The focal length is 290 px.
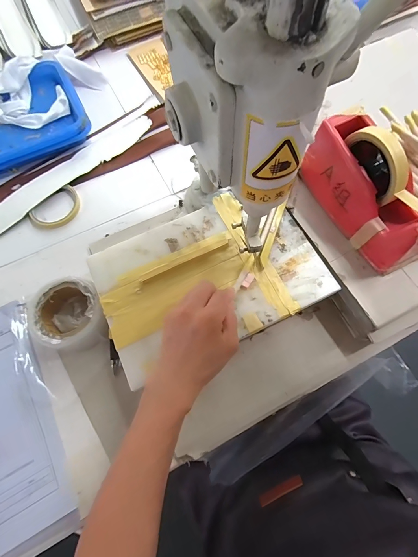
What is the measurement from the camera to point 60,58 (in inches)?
23.40

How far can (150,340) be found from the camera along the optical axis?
0.374 metres

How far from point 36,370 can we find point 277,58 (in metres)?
0.455

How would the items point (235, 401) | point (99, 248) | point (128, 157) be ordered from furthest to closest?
point (128, 157), point (99, 248), point (235, 401)

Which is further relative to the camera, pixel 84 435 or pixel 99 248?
pixel 99 248

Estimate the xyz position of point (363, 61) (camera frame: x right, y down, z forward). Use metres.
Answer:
(0.322, -0.451, 0.604)

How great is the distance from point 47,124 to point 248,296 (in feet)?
1.665

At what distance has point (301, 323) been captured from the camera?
434mm

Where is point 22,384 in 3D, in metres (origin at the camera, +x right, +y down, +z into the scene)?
(-0.260, 0.147, 0.406)

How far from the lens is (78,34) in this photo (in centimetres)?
63.3

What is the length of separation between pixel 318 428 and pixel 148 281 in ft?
1.344

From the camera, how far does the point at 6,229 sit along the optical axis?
496mm

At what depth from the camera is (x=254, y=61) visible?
15.4 cm

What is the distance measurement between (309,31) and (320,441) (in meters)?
0.587

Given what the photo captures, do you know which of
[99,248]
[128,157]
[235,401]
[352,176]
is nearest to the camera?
[352,176]

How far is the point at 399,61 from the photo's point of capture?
574mm

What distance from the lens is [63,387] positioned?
1.339 feet

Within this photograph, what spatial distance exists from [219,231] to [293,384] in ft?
0.786

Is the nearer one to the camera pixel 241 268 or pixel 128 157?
pixel 241 268

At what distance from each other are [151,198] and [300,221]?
0.873 feet

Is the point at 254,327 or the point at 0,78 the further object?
the point at 0,78

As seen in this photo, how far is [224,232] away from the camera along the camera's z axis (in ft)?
1.384

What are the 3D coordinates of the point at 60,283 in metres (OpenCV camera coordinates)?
(-0.215, 0.007, 0.420)
